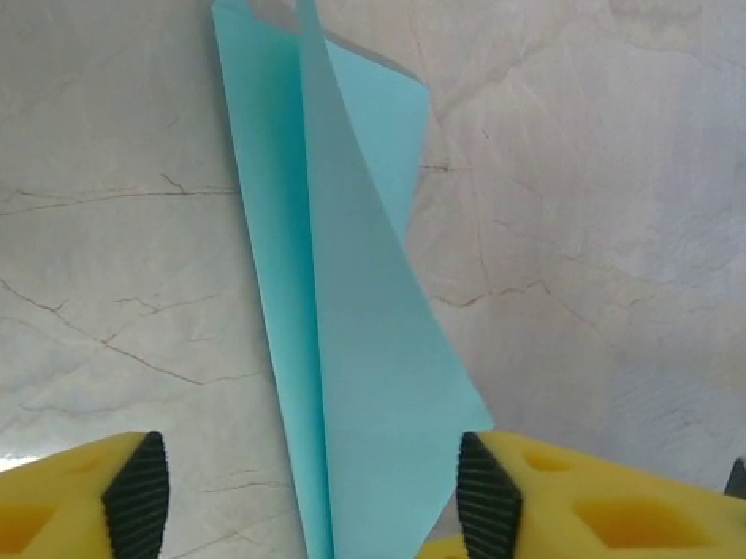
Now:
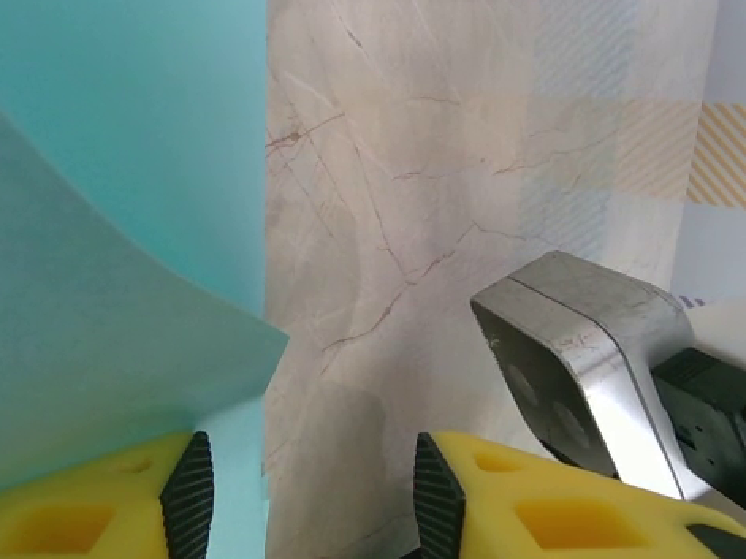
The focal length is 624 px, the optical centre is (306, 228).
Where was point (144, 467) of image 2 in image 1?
on the gripper
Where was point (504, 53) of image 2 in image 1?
[579, 179]
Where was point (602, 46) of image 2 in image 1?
[667, 210]
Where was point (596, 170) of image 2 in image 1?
[655, 304]
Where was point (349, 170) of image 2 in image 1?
[468, 201]
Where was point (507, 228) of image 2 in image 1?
[567, 302]
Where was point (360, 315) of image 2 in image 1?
[456, 291]
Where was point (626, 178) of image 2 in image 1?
[689, 331]
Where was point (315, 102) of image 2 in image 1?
[459, 156]
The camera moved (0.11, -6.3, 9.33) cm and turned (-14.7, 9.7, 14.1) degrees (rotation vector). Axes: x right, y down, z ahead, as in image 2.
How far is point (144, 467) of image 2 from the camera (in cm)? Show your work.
In image 1: it moves with the camera, so can't triangulate
Estimated depth ≈ 7.8 cm
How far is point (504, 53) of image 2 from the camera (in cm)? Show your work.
In image 1: (579, 179)
Lens distortion: small
Corrected for the turn = (579, 179) rotated by (14.7, -9.7, -14.1) degrees = (435, -35)
Parallax in y = -35 − 53 = -88 px
Pixels from centre = -35 − 228 = -263 px
Depth = (focal length × move down − pixels from centre × move ahead) ÷ parallax = (624 × (-6.3) − (-263) × 9.33) ÷ (-88) = (-3931.2 − (-2453.79)) ÷ (-88) = -1477.41 ÷ (-88) = 16.8 cm
